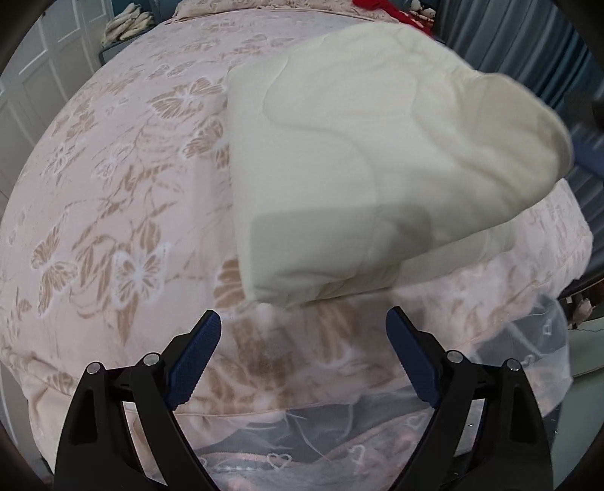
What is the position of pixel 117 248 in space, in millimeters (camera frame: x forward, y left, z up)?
(178, 183, -4)

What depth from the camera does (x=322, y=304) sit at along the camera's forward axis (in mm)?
180

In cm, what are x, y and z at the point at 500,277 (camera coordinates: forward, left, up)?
(20.5, -24.4, -4.0)

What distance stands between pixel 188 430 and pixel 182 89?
0.484 m

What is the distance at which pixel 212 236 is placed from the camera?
0.196 metres

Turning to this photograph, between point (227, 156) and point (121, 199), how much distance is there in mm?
136

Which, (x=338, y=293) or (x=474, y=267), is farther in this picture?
(x=474, y=267)

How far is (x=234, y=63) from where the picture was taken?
0.359m

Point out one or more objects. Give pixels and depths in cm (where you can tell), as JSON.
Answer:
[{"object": "cream quilted garment", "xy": [377, 150]}, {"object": "pink butterfly-print bed", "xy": [113, 226], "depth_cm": 18.8}, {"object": "sheer lace skirt", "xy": [377, 434]}]

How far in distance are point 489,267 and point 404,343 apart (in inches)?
8.31

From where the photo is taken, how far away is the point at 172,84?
32.1 cm

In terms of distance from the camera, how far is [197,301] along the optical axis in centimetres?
17.0

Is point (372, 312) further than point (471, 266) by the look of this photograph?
No

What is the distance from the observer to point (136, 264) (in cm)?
17.5

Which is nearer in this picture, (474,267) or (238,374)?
(238,374)

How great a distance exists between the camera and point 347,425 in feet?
0.492

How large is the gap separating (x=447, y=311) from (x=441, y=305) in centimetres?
1.1

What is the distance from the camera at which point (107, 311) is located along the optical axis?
151 millimetres
